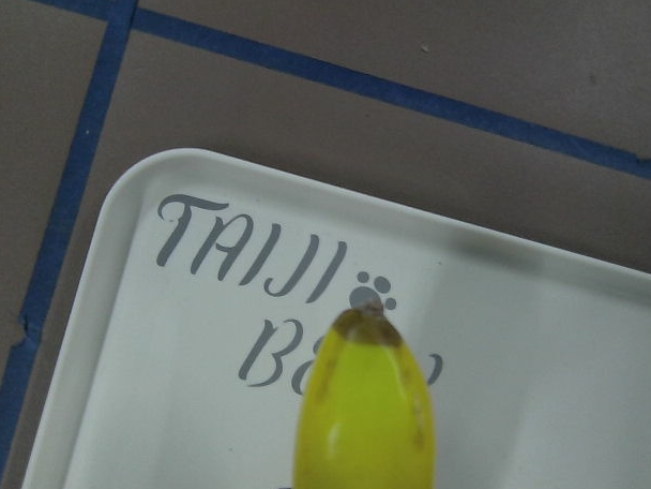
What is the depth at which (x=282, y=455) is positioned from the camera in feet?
0.656

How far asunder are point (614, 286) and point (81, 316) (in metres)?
0.220

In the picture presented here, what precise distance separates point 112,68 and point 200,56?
36 mm

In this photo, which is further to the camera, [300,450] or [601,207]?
[601,207]

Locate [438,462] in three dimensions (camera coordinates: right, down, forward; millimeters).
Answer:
(47, 91, 206)

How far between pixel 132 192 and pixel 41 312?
61mm

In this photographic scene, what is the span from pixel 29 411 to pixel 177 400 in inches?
2.28

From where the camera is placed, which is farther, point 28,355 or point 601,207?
point 601,207

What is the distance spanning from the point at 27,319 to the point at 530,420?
8.32 inches

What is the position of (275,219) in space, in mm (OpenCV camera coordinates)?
(-21, -10, 207)

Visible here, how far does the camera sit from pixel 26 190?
200 mm

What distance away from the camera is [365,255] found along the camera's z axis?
0.209 m

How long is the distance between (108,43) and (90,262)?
0.304 ft

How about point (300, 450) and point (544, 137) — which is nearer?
point (300, 450)

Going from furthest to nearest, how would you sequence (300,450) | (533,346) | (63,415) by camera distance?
1. (533,346)
2. (63,415)
3. (300,450)

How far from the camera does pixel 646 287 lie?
0.708 feet

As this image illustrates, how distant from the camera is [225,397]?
0.654ft

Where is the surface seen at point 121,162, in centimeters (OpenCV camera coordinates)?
(-8.4, -3.4, 20.4)

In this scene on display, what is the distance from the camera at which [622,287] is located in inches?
8.54

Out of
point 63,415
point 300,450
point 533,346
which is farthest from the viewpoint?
point 533,346

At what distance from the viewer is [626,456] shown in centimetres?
21.5

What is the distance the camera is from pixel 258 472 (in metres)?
0.199

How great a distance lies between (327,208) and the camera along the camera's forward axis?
20.7cm
